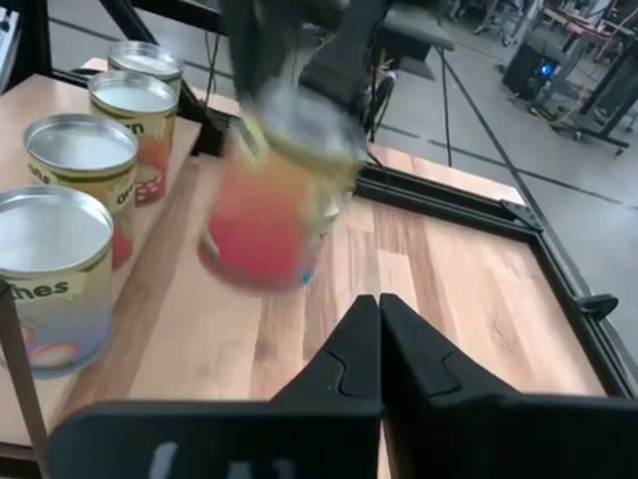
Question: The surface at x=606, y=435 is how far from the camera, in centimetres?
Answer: 3.4 centimetres.

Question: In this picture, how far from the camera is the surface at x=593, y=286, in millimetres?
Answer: 2279 millimetres or so.

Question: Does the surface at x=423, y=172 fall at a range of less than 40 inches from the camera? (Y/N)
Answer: Y

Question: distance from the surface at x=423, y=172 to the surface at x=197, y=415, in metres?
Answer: I get 0.721 metres.

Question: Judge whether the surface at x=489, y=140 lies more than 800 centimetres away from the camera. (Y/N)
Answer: N

